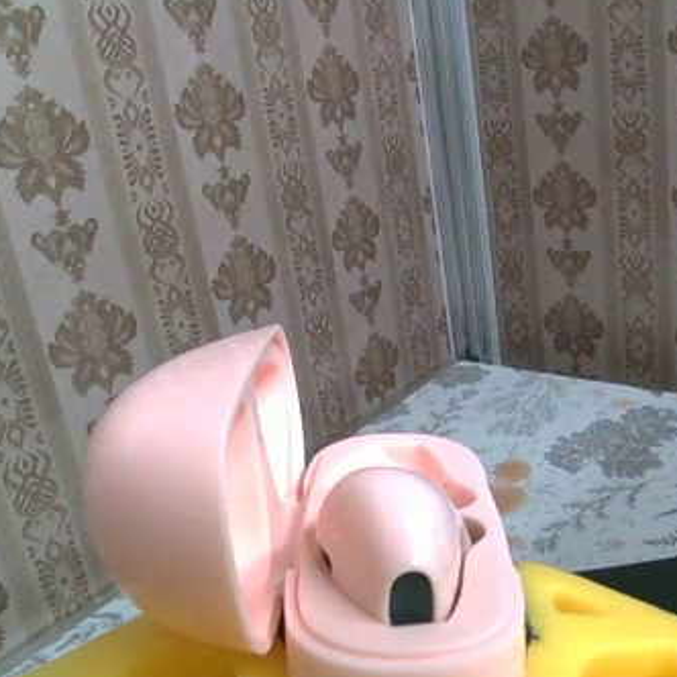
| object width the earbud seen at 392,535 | 1.3 centimeters |
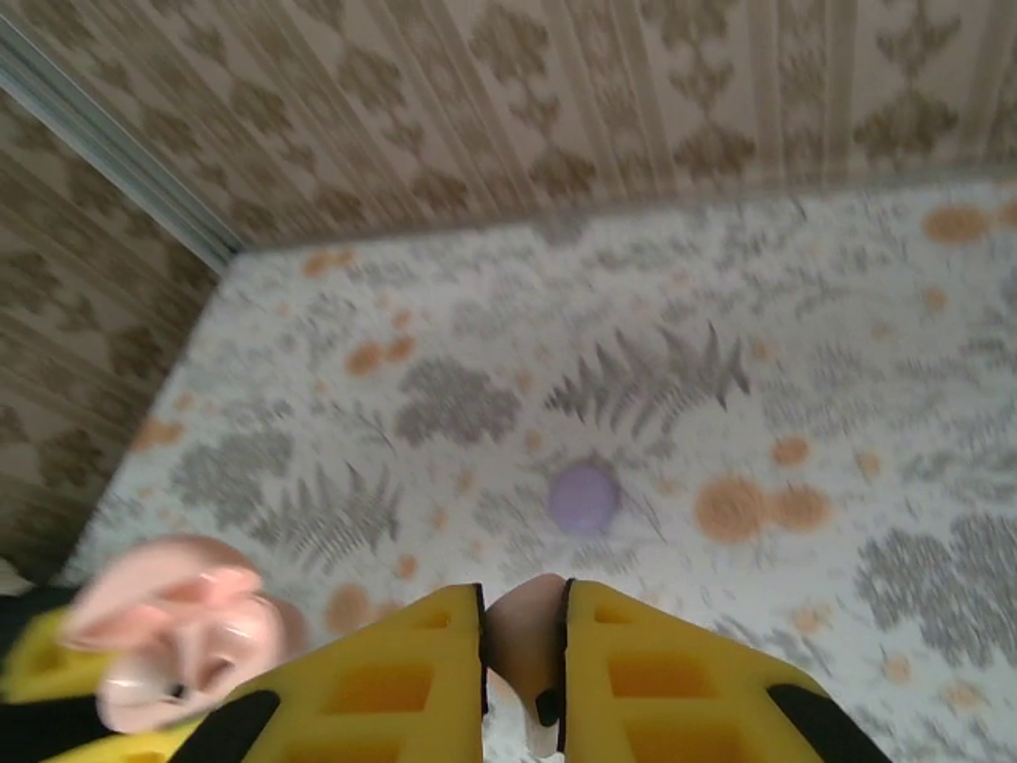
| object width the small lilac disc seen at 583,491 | 4.7 centimeters |
